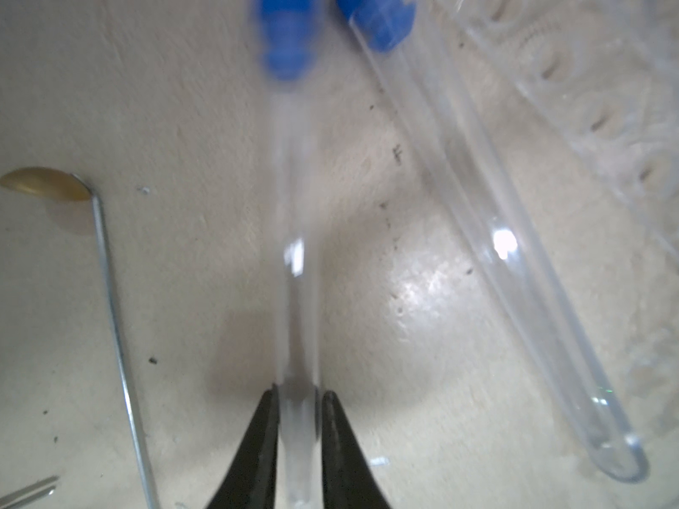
How far away from the viewer does the spot at 203,31 sit?
A. 3.9 cm
B. 7.1 cm
C. 12.8 cm
D. 23.0 cm
B.
Find the real distance, not the image one, between the spot at 486,32 and the spot at 297,66.
A. 2.4 cm
B. 19.8 cm
C. 9.8 cm
D. 4.9 cm
D.
How far does the spot at 486,32 lie from the point of view of this shot?
A. 14.4 cm
B. 7.6 cm
B.
Along the viewing direction, how far away is the spot at 108,122?
A. 13.0 cm
B. 7.4 cm
B.
For the spot at 612,298 and the spot at 297,66, how much farther from the camera is the first?
A. 2.4 cm
B. 1.2 cm
A.
I'd like the distance from the camera to the spot at 418,297.
A. 5.2 cm
B. 9.4 cm
B.
camera to the spot at 172,364 distance pls
A. 9.4 cm
B. 4.8 cm
A.
